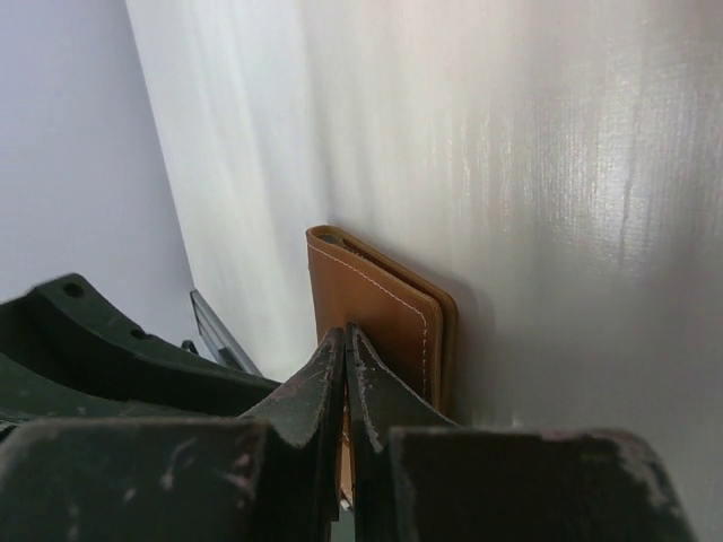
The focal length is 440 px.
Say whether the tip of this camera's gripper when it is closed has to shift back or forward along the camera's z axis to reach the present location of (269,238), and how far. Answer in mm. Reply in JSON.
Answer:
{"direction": "forward", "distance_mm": 86}

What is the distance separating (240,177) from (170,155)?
27.6 centimetres

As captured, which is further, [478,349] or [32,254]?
[32,254]

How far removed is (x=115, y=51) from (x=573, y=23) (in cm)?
65.8

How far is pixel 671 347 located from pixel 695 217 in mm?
21

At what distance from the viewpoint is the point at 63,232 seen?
1.914ft

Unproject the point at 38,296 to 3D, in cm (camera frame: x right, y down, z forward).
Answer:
(-12.3, 0.8, 16.6)

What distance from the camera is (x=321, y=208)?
6.59 inches

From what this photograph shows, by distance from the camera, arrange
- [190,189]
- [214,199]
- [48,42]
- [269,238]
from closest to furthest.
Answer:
1. [269,238]
2. [214,199]
3. [190,189]
4. [48,42]

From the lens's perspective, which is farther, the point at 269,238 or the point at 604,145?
the point at 269,238

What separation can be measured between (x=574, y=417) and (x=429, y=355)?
0.037m

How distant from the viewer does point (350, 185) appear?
0.143 metres

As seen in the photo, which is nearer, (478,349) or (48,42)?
(478,349)

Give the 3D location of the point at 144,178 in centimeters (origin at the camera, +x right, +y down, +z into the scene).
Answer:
(-30.4, -13.4, 61.5)

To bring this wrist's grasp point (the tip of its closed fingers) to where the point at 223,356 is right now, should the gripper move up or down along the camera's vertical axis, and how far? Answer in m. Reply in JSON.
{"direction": "down", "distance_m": 0.062}

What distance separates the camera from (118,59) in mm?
568

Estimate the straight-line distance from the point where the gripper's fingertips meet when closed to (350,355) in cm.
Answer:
3.6

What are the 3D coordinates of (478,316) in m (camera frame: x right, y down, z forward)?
(0.028, 0.010, 0.106)

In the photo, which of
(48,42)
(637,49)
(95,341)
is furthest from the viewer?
(48,42)

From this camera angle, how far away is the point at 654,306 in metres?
0.068

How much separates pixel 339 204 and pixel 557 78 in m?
0.090

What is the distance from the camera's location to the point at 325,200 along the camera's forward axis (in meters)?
0.162

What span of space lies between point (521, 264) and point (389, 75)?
5.8 cm

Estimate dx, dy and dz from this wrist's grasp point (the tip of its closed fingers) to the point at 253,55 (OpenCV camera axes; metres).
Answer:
(-0.042, -0.114, 0.038)

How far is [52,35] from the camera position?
532mm

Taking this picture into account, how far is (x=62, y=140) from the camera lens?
1.839 ft

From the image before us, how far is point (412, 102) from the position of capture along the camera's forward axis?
0.106m
